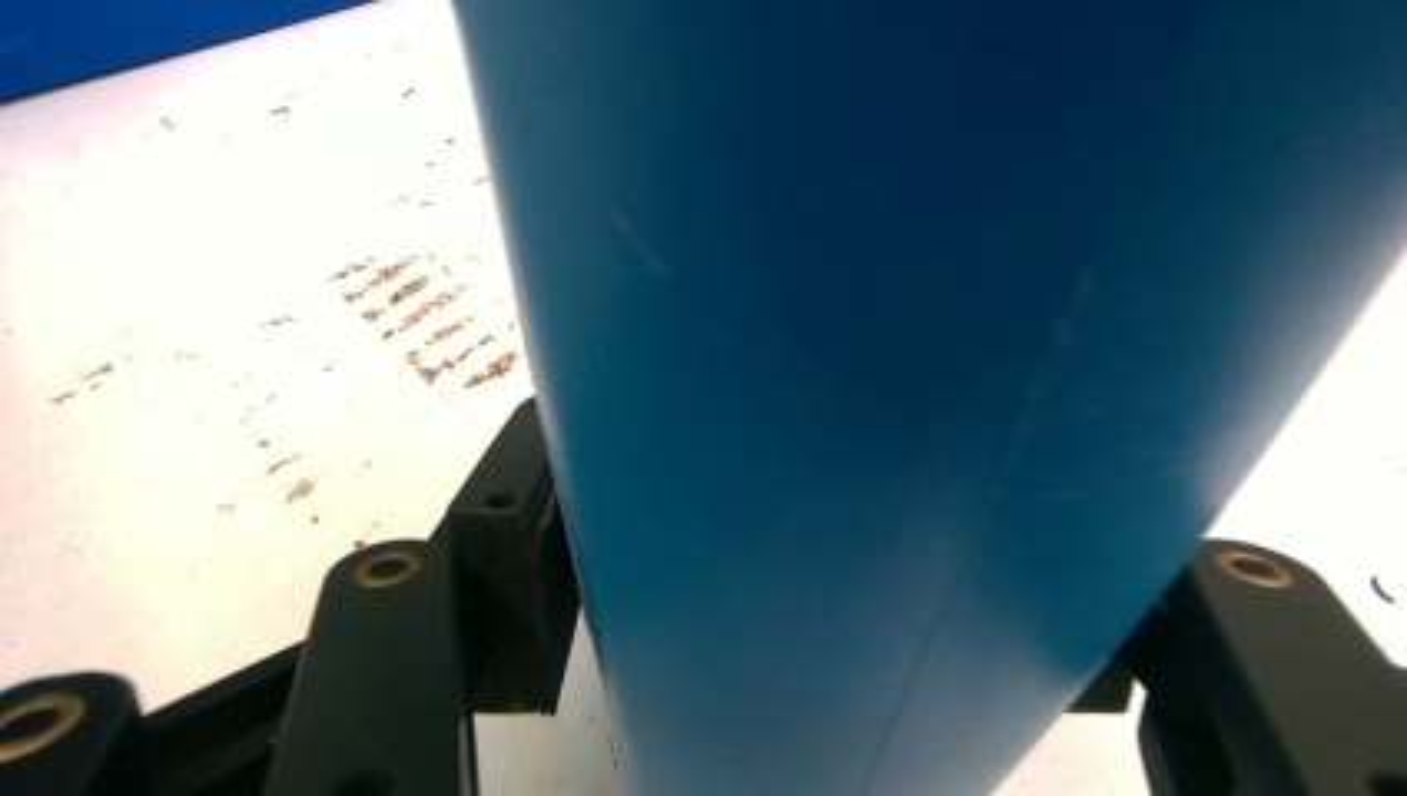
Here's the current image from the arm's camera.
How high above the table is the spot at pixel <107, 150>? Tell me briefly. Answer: Relative to the table, the height of the spot at pixel <107, 150> is 0.0 cm.
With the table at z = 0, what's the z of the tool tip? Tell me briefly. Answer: To bring its tips level with the table, the hand must descend 5.1 cm.
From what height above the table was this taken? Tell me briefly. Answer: The camera is 13.9 cm above the table.
